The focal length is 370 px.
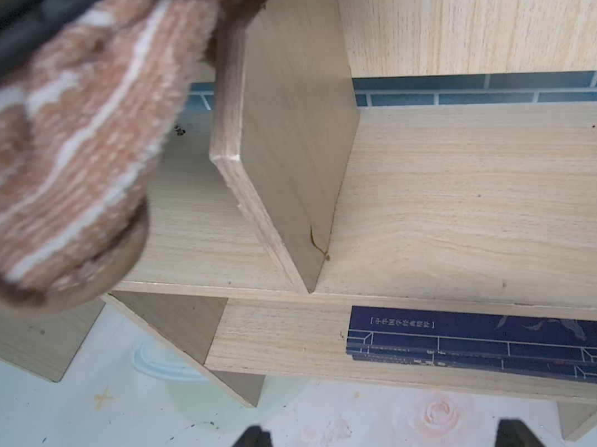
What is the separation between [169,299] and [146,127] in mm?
223

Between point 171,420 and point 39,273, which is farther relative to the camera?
point 171,420

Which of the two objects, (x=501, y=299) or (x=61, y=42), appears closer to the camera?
(x=61, y=42)

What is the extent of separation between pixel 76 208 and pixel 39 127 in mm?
17

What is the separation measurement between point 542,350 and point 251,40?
0.26 m

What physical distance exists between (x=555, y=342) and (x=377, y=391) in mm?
211

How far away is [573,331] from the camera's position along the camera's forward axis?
0.782 ft

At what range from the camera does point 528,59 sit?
8.18 inches

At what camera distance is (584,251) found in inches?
6.66

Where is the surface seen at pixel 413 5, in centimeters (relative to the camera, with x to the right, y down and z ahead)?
(6.8, -11.8, 20.7)

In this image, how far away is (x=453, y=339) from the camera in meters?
0.26

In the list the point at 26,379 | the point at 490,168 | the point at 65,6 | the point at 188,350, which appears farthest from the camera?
the point at 26,379

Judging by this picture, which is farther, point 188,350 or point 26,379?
point 26,379

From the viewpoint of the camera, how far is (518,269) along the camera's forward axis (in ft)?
0.57

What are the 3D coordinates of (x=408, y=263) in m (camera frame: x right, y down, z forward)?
(0.061, 0.020, 0.194)

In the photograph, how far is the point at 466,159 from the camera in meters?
0.23

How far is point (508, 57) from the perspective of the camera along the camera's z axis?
210 millimetres

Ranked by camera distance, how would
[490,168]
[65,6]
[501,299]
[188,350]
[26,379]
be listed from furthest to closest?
[26,379] > [188,350] > [490,168] > [501,299] > [65,6]

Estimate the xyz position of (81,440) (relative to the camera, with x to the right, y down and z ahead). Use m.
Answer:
(-0.232, 0.225, 0.474)

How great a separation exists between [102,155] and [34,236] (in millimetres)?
22

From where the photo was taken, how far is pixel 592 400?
23.6 centimetres

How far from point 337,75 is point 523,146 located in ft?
0.42

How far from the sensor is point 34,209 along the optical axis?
9.4 cm
